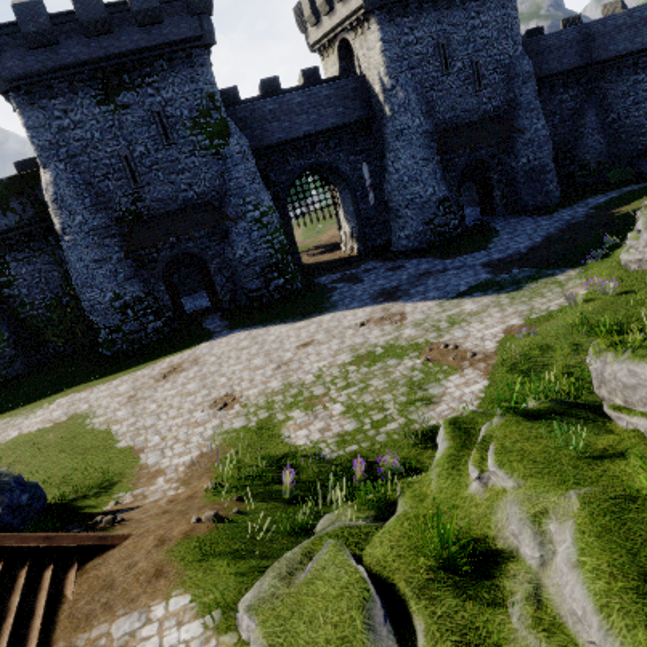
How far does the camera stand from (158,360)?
81.1 ft

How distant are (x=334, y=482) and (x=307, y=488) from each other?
690 mm

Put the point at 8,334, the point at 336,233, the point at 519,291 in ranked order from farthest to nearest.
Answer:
1. the point at 336,233
2. the point at 8,334
3. the point at 519,291

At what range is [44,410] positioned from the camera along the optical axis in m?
22.3

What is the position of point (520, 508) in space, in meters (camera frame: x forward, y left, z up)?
(6.50, -2.51, -2.34)

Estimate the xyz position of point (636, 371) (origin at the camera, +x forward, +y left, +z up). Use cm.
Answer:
(761, -463, -71)

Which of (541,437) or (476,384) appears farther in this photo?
(476,384)

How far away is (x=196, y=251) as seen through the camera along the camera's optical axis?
2934 centimetres

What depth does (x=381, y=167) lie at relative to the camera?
3542cm

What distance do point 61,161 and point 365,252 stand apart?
19532 mm

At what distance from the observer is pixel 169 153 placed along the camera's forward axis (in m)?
27.7

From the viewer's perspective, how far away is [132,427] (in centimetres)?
1811

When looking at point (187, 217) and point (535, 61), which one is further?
point (535, 61)

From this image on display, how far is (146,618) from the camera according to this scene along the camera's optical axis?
7409 mm

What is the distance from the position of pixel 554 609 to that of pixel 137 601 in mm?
5960

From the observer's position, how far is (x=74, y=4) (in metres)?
24.0

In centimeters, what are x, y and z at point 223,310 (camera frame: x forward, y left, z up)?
(3046, 590, 76)

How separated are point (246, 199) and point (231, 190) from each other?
0.95 meters

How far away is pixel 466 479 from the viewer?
802 centimetres

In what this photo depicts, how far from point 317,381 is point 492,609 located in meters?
12.2

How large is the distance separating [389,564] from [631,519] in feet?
9.52

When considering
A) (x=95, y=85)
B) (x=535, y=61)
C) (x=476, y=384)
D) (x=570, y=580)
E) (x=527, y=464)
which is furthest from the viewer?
(x=535, y=61)
